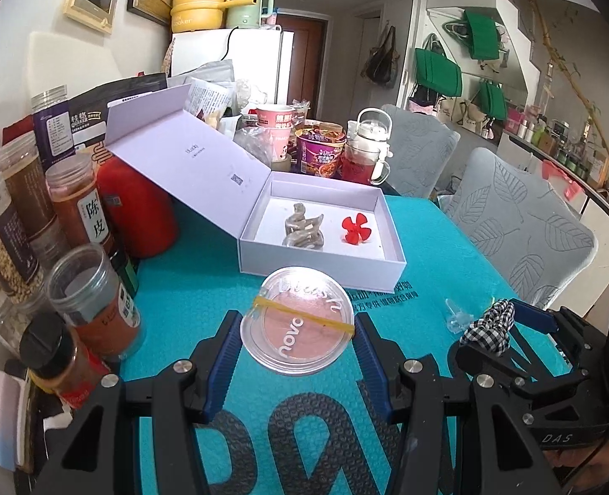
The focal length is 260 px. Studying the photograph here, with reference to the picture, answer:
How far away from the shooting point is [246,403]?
8.31 inches

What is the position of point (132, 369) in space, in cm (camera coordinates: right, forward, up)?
(-18.7, 21.1, -13.3)

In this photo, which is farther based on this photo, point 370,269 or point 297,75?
point 297,75

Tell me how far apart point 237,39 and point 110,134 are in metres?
0.870

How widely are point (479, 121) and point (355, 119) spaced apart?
144.5 cm

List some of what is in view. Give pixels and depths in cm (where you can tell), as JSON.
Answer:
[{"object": "box", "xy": [321, 254], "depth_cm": 31.9}, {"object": "jars", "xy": [6, 226]}, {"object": "compact", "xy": [298, 318], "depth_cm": 11.5}, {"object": "mat", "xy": [196, 301], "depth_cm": 30.0}]

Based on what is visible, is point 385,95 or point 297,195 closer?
point 297,195

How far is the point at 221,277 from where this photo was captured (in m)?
0.336

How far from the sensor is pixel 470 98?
176.4 centimetres

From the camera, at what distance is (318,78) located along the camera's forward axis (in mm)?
3290

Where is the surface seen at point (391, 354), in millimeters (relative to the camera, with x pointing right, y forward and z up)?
(32, 85, -39)

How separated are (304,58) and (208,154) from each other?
3.842 m

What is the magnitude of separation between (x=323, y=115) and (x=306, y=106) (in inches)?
123.13

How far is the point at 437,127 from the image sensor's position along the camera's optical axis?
2.565 feet

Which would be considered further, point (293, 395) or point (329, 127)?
point (329, 127)

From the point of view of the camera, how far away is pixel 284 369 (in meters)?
0.101

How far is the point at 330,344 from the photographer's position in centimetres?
10.9

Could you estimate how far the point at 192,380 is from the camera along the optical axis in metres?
0.070
